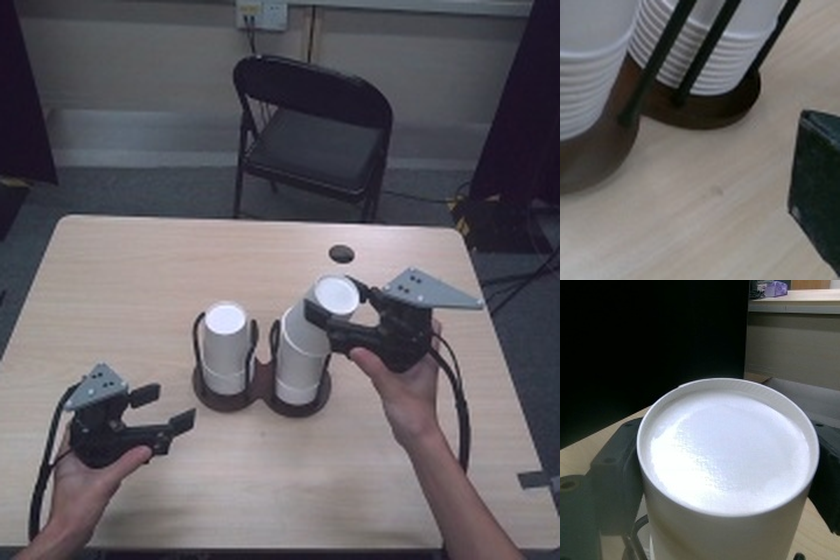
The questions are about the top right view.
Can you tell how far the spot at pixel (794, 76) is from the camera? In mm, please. 355
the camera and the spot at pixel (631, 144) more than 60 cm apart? No
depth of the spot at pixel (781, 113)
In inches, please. 12.5
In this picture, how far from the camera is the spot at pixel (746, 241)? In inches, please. 9.4
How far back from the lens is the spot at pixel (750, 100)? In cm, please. 29.5
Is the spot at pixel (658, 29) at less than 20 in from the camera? Yes
